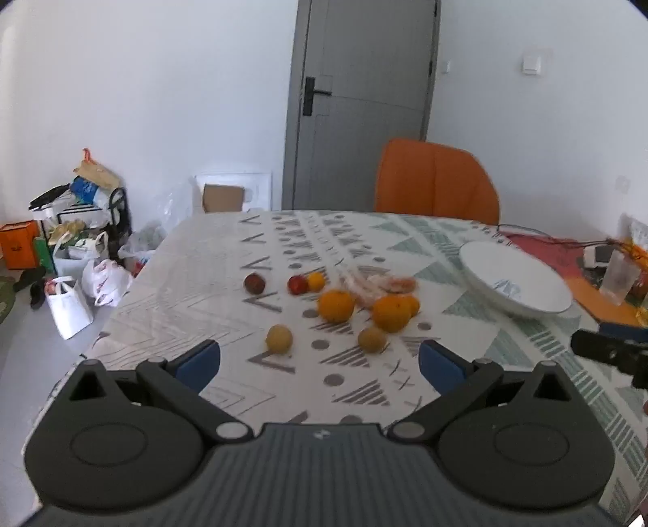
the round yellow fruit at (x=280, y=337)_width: 1 inch
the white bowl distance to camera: 17 inches
